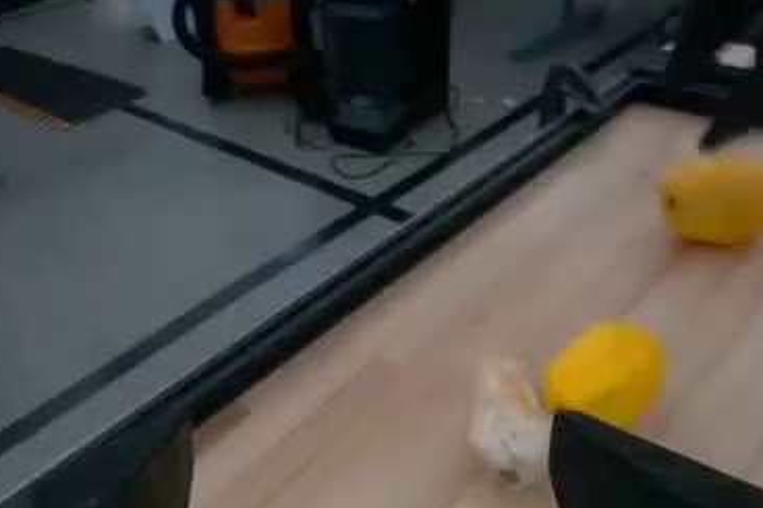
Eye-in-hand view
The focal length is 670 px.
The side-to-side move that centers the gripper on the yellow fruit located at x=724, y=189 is 23.9cm right.
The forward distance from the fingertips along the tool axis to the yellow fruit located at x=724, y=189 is 32.3cm.
